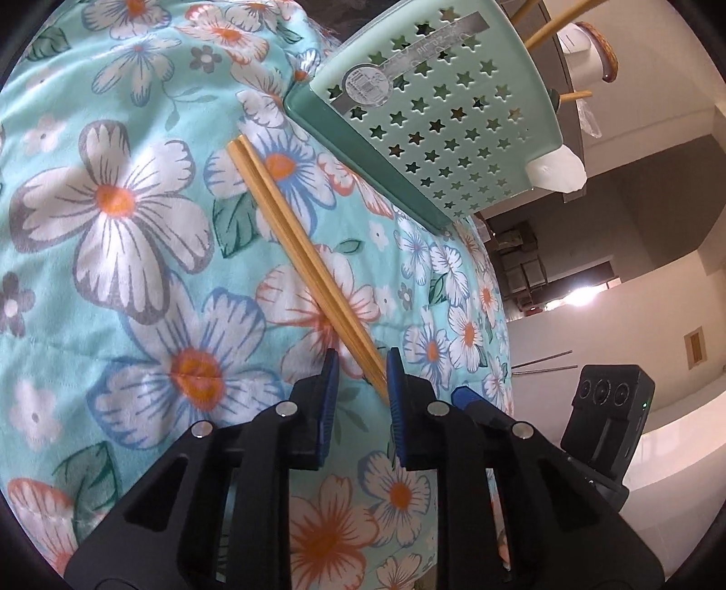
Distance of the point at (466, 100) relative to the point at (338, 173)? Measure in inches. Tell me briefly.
Measured in 3D, the distance from the point at (338, 173) to the point at (466, 100) is 4 inches.
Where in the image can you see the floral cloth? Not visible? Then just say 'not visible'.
(136, 227)
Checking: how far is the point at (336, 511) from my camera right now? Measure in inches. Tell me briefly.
Measured from the camera, the point at (336, 511) is 4 inches away.
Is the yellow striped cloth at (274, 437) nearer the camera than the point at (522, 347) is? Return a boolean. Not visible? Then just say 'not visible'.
not visible
